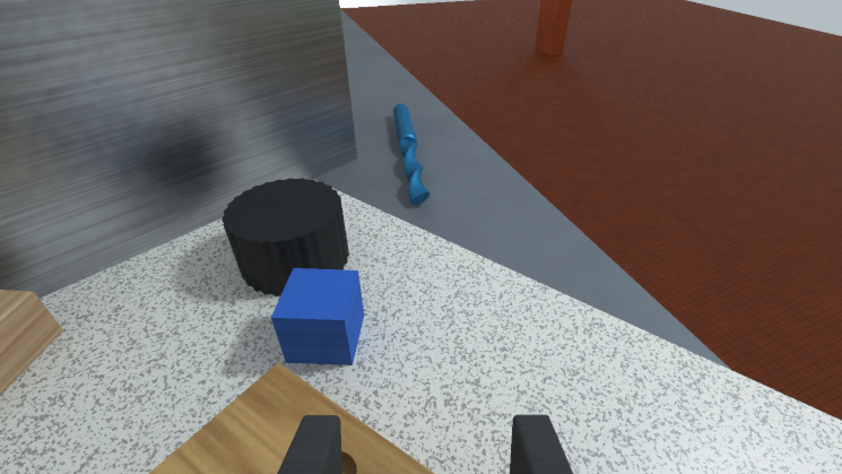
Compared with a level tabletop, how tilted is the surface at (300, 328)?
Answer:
~90 deg
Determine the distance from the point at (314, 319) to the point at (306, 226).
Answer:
~4.6 cm
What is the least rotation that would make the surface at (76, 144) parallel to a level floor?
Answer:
~90 deg
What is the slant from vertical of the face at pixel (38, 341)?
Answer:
~0 deg
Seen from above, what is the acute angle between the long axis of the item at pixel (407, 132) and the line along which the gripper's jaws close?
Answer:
~82 deg
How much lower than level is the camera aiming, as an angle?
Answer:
~38 deg
